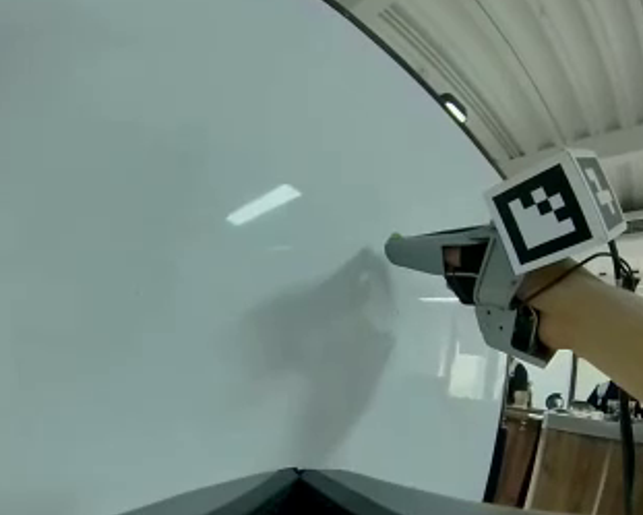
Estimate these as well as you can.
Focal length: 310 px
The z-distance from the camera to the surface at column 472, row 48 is 155.6 centimetres.
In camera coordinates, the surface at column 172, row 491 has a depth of 18.0 centimetres.
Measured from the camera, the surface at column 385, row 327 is 35.4 centimetres away.
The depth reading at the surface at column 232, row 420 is 22.3 centimetres.
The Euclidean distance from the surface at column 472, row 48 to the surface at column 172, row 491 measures 216.1 centimetres.
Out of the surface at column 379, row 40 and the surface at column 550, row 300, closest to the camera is the surface at column 550, row 300.
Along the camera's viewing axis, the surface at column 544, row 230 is 18.6 centimetres out.
